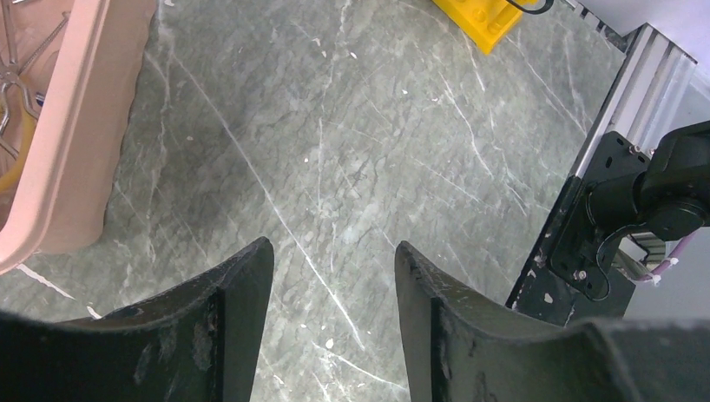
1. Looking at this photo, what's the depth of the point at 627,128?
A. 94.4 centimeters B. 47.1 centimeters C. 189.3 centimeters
B. 47.1 centimeters
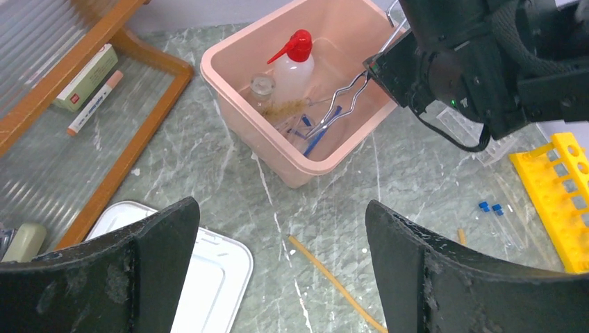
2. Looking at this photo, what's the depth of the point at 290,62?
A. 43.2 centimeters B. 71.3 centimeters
A. 43.2 centimeters
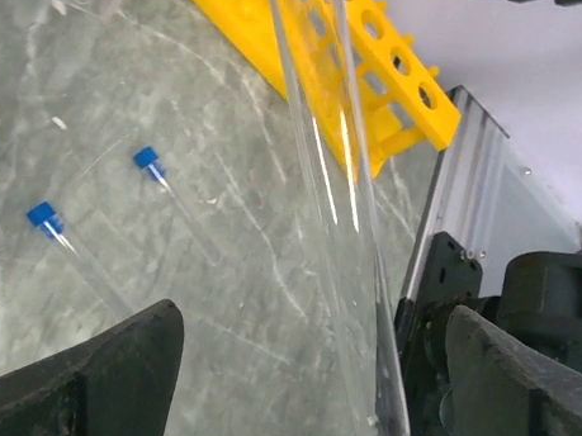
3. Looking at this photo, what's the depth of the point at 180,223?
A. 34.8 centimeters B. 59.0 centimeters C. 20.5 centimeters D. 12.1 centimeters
A. 34.8 centimeters
